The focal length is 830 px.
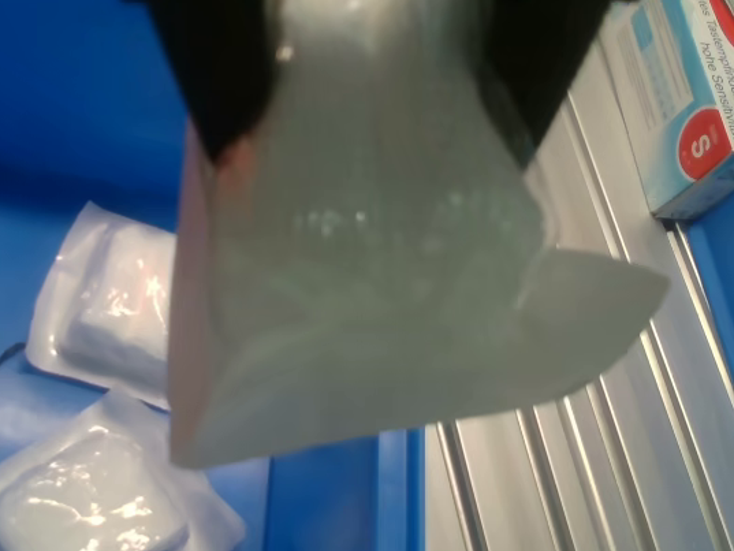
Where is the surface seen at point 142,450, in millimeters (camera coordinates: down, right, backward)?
(60, -76, -283)

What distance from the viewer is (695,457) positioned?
0.40 meters

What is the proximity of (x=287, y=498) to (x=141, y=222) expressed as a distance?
129 mm

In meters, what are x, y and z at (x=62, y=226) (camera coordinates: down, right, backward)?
(-0.020, -0.121, -0.330)

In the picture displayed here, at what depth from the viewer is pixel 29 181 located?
33.2 centimetres

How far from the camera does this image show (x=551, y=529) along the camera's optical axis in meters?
0.35

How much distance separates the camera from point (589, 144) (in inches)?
18.14

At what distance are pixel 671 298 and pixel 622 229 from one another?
0.04 meters

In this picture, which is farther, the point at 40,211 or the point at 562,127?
the point at 562,127

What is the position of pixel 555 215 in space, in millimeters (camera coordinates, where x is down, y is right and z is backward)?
(-31, 96, -430)

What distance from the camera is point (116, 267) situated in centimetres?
29.5

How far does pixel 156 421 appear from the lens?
0.29 m

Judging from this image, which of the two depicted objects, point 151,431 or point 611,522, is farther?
point 611,522

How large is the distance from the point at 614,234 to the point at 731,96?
0.284ft

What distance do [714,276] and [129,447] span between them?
1.031 ft

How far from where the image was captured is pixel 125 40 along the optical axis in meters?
0.27

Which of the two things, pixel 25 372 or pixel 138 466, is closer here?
pixel 138 466

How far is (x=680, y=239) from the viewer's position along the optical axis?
0.45 metres

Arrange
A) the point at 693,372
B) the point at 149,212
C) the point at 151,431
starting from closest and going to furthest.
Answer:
1. the point at 151,431
2. the point at 149,212
3. the point at 693,372

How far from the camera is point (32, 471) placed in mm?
263

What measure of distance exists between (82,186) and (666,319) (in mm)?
287

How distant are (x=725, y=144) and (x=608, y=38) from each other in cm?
11.8

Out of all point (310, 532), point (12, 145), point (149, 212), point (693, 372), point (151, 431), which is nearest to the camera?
point (310, 532)
